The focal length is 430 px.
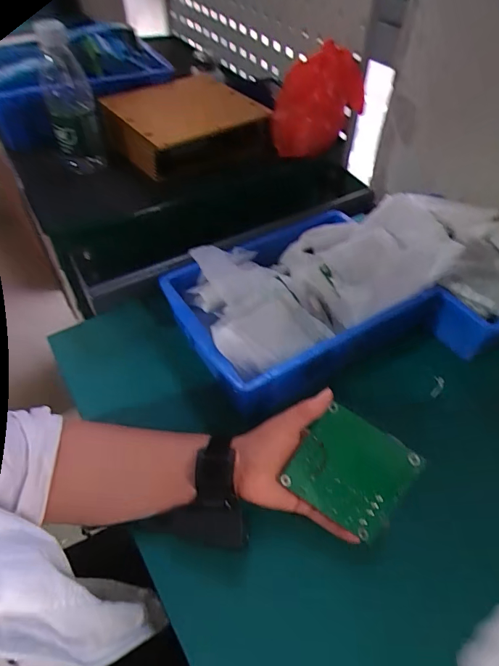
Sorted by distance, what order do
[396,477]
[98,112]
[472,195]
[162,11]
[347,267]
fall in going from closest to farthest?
1. [396,477]
2. [347,267]
3. [98,112]
4. [472,195]
5. [162,11]

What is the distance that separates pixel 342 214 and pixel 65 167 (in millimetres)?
403

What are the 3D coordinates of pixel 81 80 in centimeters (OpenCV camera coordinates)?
(-21.3, -32.0, 54.1)

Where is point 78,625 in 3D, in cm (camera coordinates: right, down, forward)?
(-12.2, 20.8, 30.3)

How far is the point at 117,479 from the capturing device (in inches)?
15.71

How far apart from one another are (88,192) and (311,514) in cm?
54.3

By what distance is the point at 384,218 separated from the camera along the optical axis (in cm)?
52.7

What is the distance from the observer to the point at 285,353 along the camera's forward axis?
0.449 meters

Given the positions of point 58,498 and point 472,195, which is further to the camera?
point 472,195

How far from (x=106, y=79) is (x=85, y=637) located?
0.687 metres

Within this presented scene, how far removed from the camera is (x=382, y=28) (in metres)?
0.782

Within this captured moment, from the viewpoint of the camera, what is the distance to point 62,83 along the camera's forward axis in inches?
20.89

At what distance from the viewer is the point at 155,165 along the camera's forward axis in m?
0.562

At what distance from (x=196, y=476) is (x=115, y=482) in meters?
0.076

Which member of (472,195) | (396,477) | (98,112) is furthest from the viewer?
(472,195)

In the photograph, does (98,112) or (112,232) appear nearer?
(98,112)

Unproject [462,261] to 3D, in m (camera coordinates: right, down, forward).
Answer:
(0.265, -0.089, 0.530)

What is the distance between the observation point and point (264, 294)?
0.458 meters

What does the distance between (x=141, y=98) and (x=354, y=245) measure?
1.299 ft

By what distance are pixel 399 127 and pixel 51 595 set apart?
741 mm

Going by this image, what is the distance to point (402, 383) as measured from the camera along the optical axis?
51.6cm

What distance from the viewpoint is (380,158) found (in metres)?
0.731

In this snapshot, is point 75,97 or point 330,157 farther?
point 330,157
